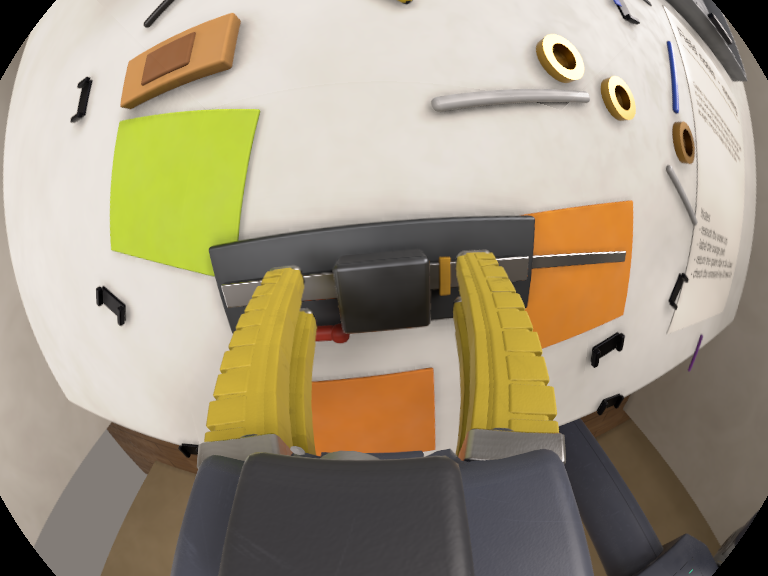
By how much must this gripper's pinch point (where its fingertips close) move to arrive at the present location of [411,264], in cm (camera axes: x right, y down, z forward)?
(1.7, -1.7, 0.0)

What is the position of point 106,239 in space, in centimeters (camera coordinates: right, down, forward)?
(-31.0, -5.4, 17.2)

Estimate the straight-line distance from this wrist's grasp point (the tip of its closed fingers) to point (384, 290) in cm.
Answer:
0.5

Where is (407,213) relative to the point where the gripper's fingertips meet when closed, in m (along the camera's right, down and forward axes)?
(0.019, -0.058, 0.040)

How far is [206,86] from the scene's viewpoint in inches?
5.36

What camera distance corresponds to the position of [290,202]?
0.179 m

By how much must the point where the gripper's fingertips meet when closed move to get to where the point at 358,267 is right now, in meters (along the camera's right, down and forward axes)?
(-0.012, -0.015, -0.001)

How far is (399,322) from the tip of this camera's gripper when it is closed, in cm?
2.4

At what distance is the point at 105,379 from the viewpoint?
0.245 meters

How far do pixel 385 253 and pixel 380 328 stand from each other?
46 mm

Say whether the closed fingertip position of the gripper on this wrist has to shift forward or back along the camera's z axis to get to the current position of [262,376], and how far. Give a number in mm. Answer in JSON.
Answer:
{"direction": "back", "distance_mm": 72}

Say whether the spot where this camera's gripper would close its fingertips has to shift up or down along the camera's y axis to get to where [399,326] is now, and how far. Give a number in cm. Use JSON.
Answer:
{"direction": "down", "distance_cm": 2.0}

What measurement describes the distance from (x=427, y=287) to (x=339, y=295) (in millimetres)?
51

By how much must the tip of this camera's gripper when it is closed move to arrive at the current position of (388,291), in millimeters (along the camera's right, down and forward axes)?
(4, -2, 5)

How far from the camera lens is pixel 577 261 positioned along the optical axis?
197 mm

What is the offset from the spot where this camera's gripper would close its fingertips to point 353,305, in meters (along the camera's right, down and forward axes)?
(-0.016, 0.006, 0.007)

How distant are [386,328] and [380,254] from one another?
45 millimetres

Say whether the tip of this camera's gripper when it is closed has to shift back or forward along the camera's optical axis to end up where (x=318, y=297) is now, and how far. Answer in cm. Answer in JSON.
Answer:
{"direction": "forward", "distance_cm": 3.7}

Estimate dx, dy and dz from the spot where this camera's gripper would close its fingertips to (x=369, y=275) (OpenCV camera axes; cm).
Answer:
(-0.6, -1.1, 0.1)

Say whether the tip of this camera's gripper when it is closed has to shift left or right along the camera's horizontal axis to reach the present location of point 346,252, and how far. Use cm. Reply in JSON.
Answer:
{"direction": "left", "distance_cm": 2.4}
